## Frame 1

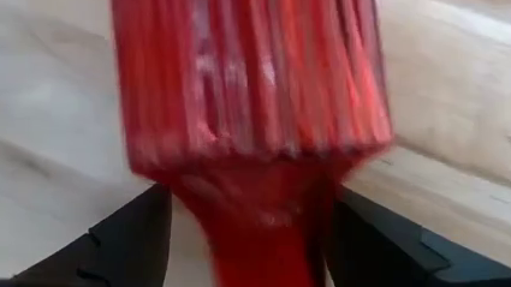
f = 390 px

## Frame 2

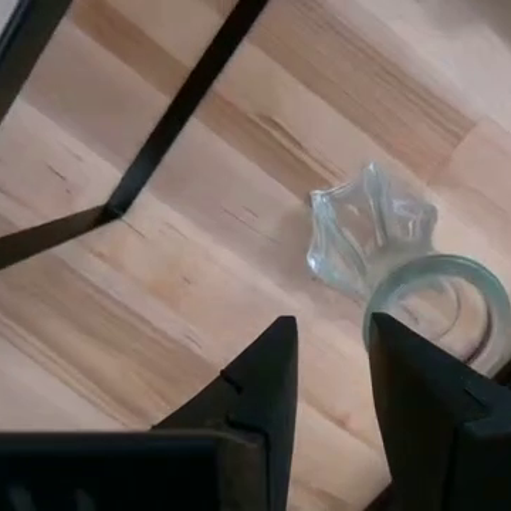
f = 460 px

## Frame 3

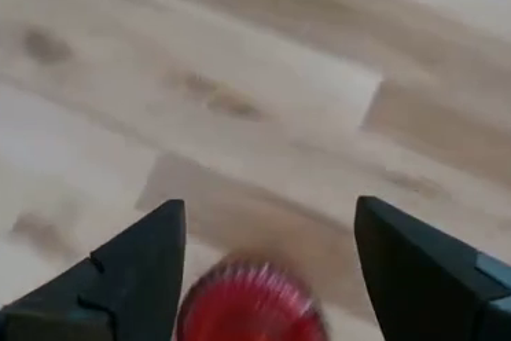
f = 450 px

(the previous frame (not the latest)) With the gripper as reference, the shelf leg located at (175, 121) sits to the left.
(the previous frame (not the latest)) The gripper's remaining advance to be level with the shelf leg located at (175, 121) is 5.4 inches.
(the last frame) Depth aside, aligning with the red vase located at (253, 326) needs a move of 0.1 inches to the left and 2.5 inches down.
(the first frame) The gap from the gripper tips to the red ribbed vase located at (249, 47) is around 2.1 inches.
